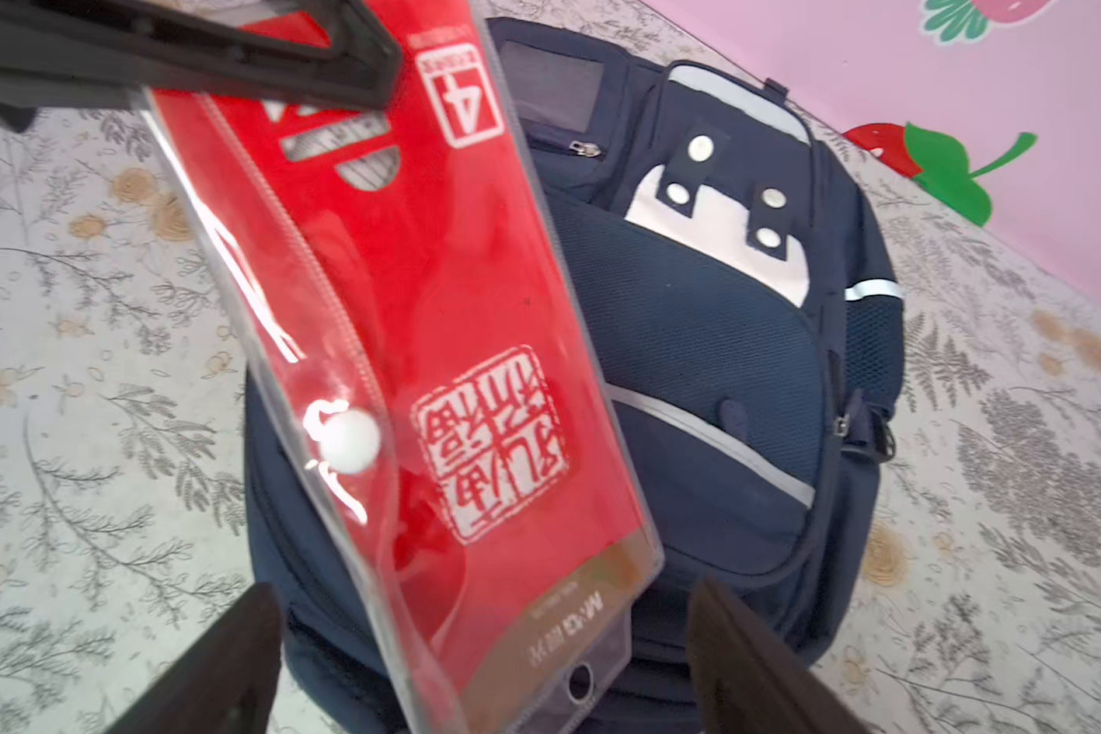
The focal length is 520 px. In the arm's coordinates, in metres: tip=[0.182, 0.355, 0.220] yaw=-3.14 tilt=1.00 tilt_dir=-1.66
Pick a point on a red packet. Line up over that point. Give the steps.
Red packet: pixel (372, 221)
Where the gripper would land: (458, 619)
Error right in the image ≈ -0.026 m
Error up in the image ≈ 0.073 m
Image right, in the arm's axes = (cos(yaw), sin(yaw)) = (cos(-3.14), sin(-3.14)) = (-1.000, -0.002)
Image up, in the arm's axes = (-sin(yaw), cos(yaw)) = (0.002, -1.000)
Move = error right × image right + error up × image up = -0.026 × (-1.000, -0.002) + 0.073 × (0.002, -1.000) = (0.026, -0.073) m
New position = tip + move = (0.182, 0.355) + (0.026, -0.073) = (0.208, 0.282) m
Distance to move = √(0.026² + (-0.073)²) = 0.077 m
Lined up already (within 0.02 m)? 0.077 ≥ 0.02, so no
